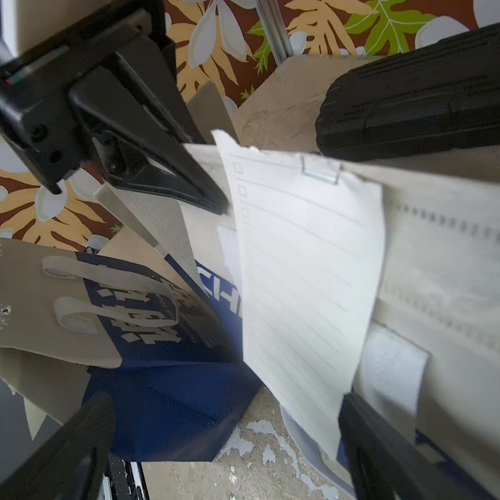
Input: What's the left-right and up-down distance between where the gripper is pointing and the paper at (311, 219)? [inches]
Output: right: 1.0 inches; up: 2.2 inches
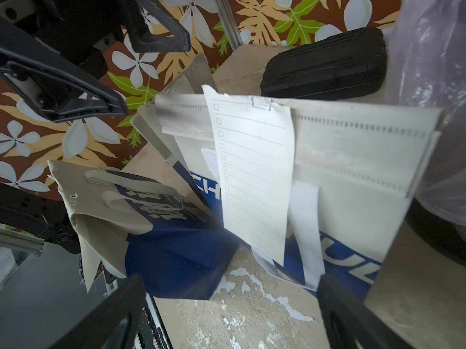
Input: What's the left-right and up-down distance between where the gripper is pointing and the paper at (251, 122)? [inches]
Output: right: 0.5 inches; up: 2.3 inches
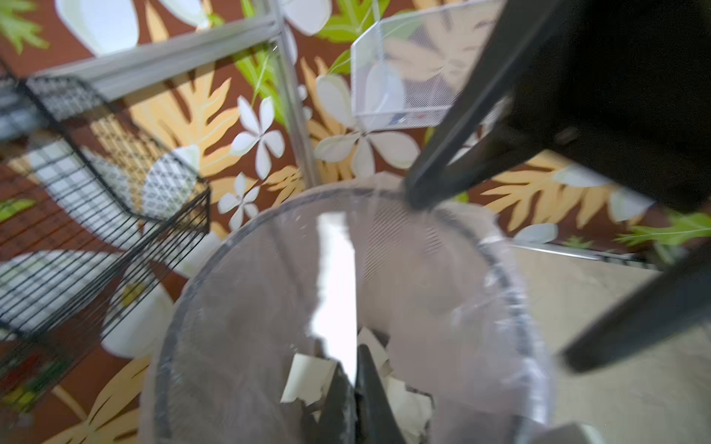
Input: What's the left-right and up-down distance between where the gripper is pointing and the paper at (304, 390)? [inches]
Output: left: 2.3 inches; down: 8.4 inches
